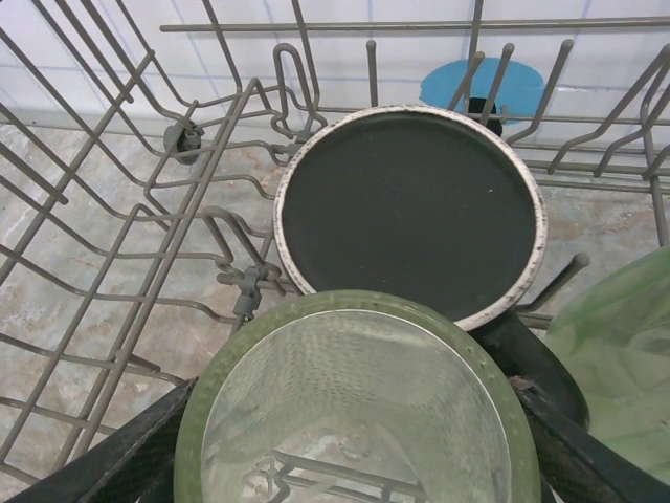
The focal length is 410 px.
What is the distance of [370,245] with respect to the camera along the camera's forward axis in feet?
0.391

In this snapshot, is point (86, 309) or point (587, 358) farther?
point (86, 309)

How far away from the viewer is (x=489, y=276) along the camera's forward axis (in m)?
0.113

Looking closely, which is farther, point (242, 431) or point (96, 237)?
point (96, 237)

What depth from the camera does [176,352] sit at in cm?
26.1

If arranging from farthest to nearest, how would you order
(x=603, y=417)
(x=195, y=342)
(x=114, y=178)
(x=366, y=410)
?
(x=114, y=178) → (x=195, y=342) → (x=603, y=417) → (x=366, y=410)

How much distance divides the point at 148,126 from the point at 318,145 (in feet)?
1.108

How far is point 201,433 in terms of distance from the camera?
0.071 m

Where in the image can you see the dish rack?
[127, 210]

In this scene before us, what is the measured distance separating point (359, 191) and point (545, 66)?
22.5 cm

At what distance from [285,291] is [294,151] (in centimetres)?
10.6

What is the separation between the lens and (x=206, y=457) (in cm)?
7.2

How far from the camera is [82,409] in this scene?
0.835 ft

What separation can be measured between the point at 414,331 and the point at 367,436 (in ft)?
0.074

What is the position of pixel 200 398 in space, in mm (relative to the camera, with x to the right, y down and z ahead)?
(-25, 26, 73)

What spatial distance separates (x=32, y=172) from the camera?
9.00 inches

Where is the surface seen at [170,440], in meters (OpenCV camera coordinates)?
(-0.028, 0.032, 0.068)

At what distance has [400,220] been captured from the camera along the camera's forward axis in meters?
0.121
